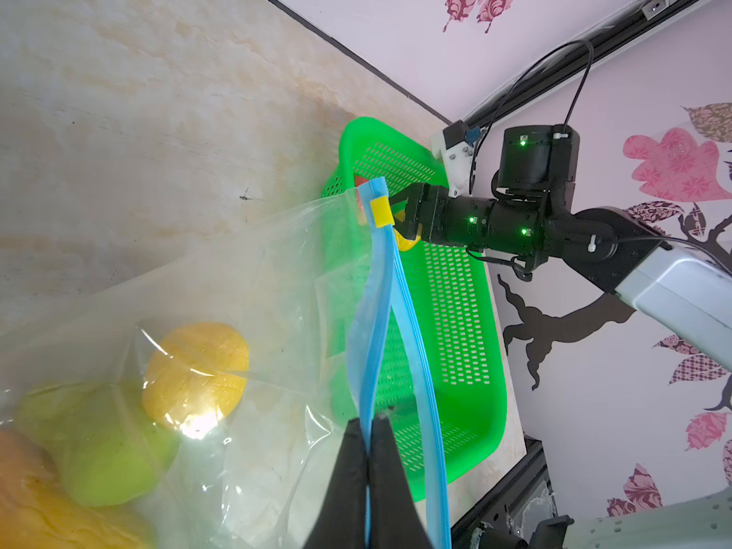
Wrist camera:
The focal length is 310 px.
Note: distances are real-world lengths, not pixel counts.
The distance separating the spot at pixel column 131, row 97 and the spot at pixel column 504, row 487 is roughly seventy-two centimetres.
The front-to-back separation from the spot at pixel column 157, row 106 back to the spot at pixel column 471, row 23 is twenty-seven centimetres.
Along the camera's viewing axis, the spot at pixel column 150, row 194 is twenty-seven centimetres out.
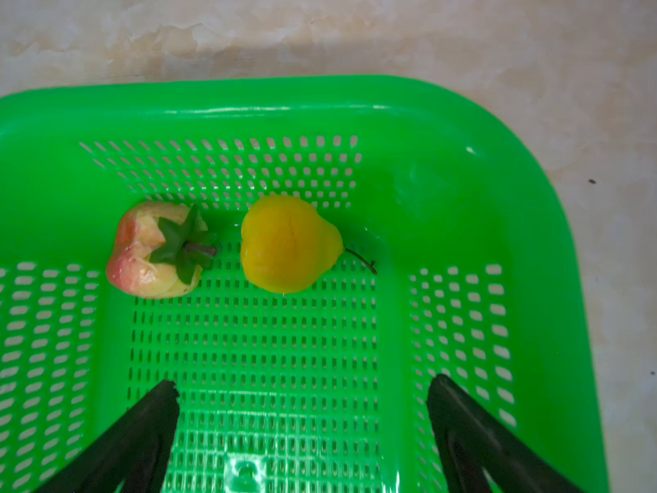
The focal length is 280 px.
The distance separating the spot at pixel column 405, row 90 and the spot at pixel column 143, row 303 is roughly twenty centimetres.
The front-to-back separation from the spot at pixel column 405, row 90 back to the spot at pixel column 423, row 365 is six centimetres.
Along the camera's viewing axis, the spot at pixel column 458, row 469 is nine centimetres out.
